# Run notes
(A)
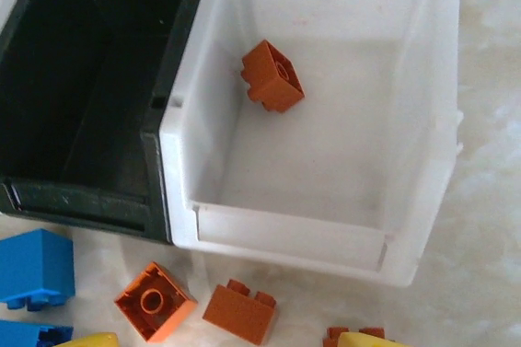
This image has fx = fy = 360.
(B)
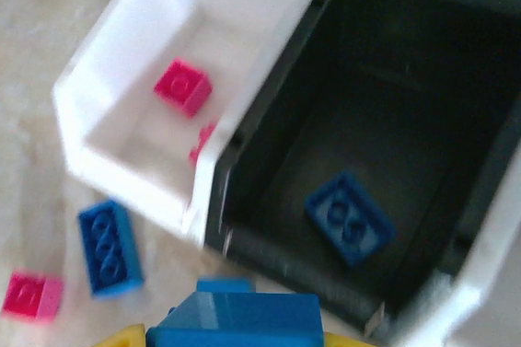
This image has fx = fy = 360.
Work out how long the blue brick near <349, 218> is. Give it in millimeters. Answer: 50 mm
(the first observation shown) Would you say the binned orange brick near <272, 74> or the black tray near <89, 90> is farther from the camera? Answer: the black tray
